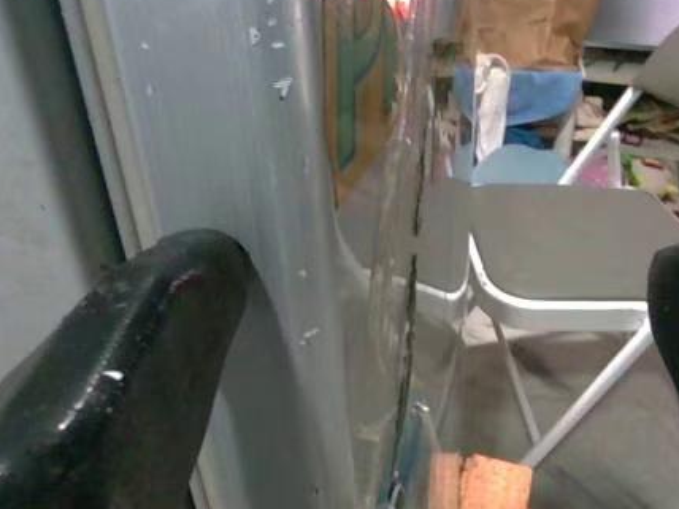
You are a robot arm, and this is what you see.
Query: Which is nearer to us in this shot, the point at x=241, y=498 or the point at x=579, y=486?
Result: The point at x=241, y=498.
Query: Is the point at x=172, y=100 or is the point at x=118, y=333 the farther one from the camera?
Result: The point at x=172, y=100.
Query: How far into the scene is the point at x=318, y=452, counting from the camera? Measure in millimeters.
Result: 118mm.
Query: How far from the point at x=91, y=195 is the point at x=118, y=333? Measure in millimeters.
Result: 45mm.
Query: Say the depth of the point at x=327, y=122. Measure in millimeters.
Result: 96mm.
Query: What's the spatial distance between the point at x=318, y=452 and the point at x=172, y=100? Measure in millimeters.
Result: 65mm.
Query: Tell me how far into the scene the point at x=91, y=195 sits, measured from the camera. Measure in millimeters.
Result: 108mm.
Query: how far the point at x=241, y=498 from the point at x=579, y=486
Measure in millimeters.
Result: 1023mm.
